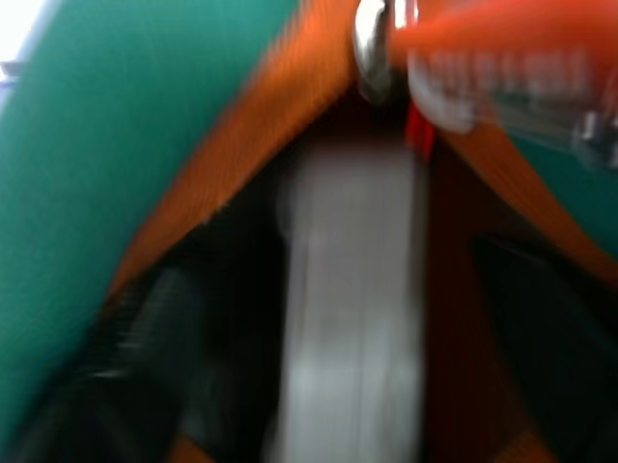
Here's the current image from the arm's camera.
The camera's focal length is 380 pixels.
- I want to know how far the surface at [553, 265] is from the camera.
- 7.2 centimeters
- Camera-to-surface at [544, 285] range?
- 7.3 centimeters
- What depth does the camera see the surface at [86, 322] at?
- 6.5 centimeters
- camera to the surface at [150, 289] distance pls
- 6.9 centimeters
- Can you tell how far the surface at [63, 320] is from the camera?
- 6.2 centimeters
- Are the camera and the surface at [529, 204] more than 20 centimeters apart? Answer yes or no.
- no
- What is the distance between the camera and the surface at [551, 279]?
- 7.1 centimeters
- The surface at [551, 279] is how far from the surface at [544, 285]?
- 0.3 centimeters
